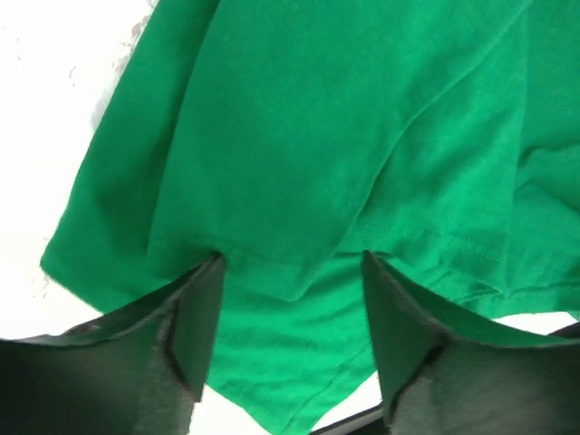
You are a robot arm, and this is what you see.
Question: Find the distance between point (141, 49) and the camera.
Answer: about 4.6 inches

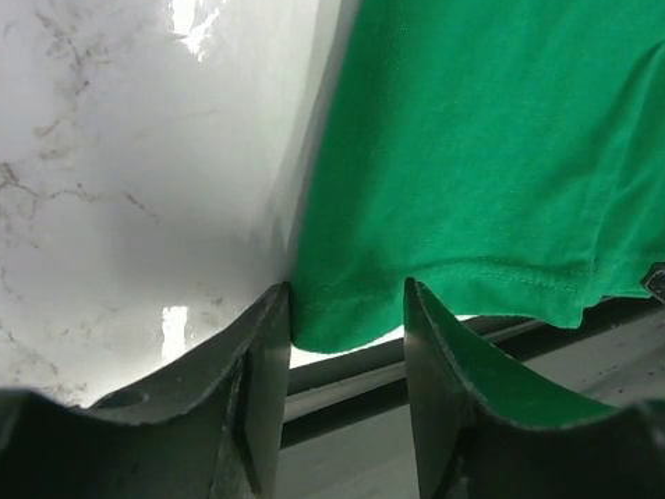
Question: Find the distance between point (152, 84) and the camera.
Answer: about 4.1 inches

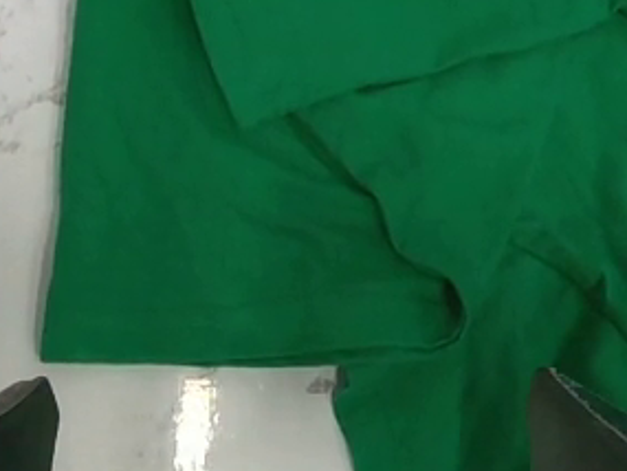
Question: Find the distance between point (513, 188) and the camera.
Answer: about 15.1 inches

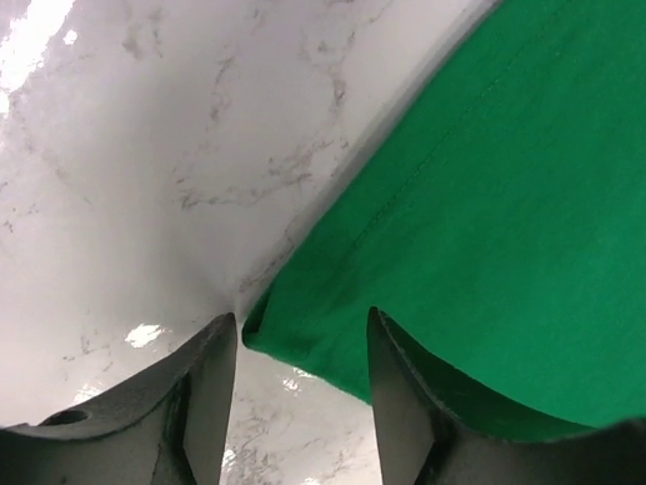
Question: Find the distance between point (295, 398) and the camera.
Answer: about 6.7 inches

